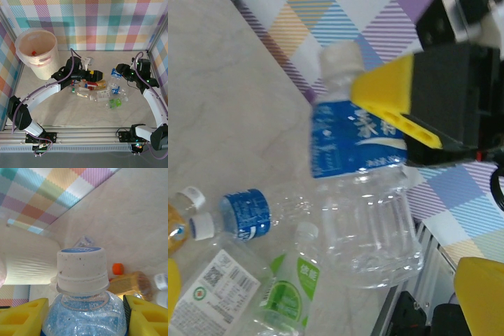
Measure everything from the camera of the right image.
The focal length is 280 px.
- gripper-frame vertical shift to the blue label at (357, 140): 1.3 cm up.
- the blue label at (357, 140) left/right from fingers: 2.6 cm right.
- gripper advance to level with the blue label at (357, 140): 9.4 cm.
